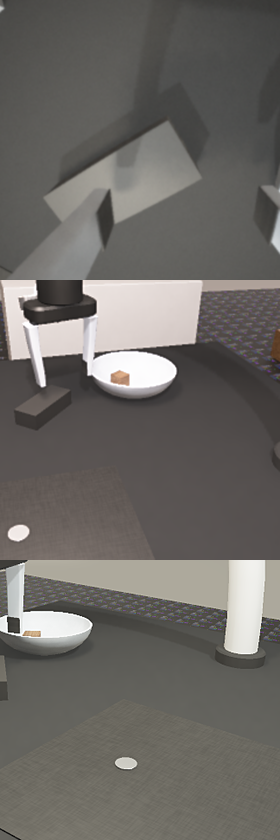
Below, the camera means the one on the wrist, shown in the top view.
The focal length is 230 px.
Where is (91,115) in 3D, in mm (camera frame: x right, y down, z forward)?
(-37, -18, 171)

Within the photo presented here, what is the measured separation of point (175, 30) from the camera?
0.494 feet

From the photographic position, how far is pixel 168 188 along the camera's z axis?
14.7 cm

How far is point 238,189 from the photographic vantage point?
0.563 feet

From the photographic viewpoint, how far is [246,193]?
172 millimetres

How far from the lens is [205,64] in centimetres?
15.4

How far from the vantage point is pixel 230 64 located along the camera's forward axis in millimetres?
151

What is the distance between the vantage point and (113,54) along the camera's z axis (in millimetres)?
159

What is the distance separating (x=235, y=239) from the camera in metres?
0.18

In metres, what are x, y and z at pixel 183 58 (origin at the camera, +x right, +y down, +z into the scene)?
(0.029, -0.059, 0.155)

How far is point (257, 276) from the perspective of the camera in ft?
0.63
